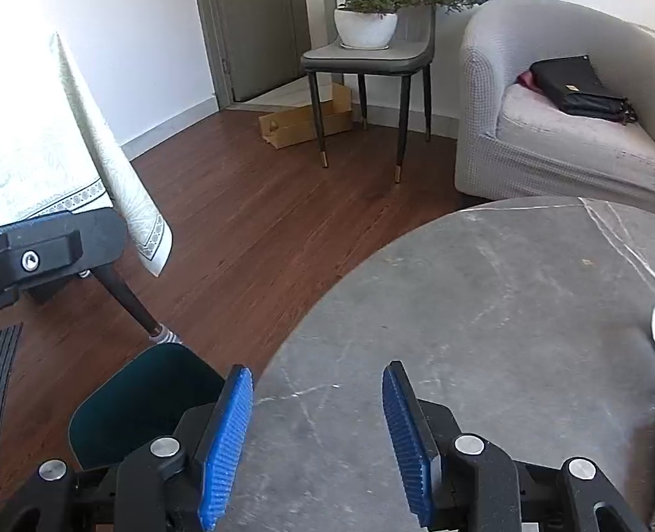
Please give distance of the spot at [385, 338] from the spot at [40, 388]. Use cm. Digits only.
99.7
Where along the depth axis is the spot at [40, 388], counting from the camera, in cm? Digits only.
77.0
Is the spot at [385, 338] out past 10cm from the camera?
Yes.
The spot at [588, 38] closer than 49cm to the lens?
No.
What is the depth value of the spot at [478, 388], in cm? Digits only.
17.2
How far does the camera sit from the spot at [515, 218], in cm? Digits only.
26.9
